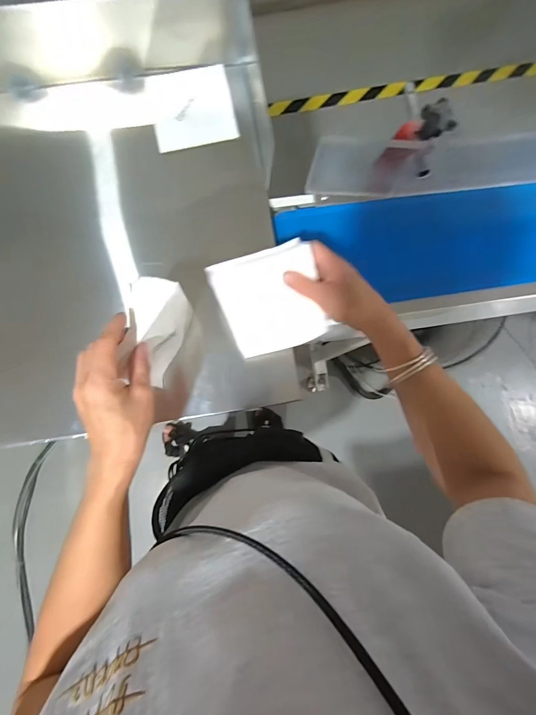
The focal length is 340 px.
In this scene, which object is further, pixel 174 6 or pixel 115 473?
pixel 174 6

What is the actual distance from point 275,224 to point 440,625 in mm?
480

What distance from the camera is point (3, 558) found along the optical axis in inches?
55.70

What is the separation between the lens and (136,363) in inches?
13.13

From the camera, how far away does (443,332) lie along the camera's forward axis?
1.060 metres

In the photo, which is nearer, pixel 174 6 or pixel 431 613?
pixel 431 613

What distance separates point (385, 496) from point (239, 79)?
136.1 cm

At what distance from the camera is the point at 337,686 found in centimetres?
15.3

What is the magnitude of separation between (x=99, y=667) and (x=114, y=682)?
20mm

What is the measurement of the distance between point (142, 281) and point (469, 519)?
0.360 metres

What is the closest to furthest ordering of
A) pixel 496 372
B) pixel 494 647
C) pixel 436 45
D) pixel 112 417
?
1. pixel 494 647
2. pixel 112 417
3. pixel 496 372
4. pixel 436 45

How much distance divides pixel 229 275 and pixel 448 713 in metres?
0.372

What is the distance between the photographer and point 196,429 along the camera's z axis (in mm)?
1316

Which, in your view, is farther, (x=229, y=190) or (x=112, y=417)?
(x=229, y=190)

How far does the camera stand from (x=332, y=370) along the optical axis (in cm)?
134.3

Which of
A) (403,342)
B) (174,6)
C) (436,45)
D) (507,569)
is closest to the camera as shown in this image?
(507,569)

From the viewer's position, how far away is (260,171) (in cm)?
49.1

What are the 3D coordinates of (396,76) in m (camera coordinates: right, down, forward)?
(0.749, -1.650, 2.086)

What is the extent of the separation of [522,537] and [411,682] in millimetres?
141

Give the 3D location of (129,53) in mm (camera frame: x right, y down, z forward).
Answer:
(-190, -412, 467)

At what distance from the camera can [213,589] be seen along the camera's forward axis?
21.2 centimetres

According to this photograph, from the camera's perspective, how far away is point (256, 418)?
52.02 inches

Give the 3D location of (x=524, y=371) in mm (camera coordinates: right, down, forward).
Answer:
(1019, 58, 1409)
